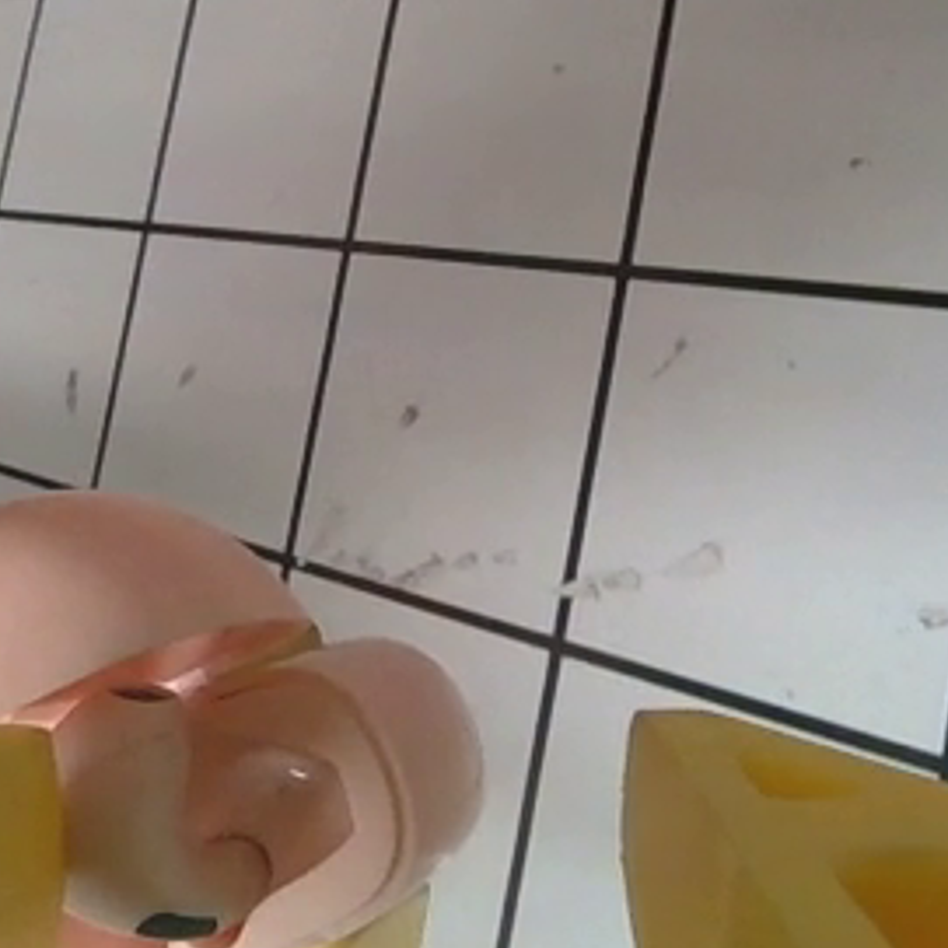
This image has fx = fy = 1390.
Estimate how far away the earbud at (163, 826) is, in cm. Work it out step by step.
Actual size ≈ 1.8 cm
Edges: (154, 688), (171, 939)
Size in pixels = √((171 - 154)² + (939 - 688)²) = 252 px
Distance = focal length × actual size / size in pixels = 1390 × 1.8 / 252 = 9.9 cm
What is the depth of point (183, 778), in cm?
10.0
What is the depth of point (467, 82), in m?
0.418
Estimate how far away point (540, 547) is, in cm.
37.1
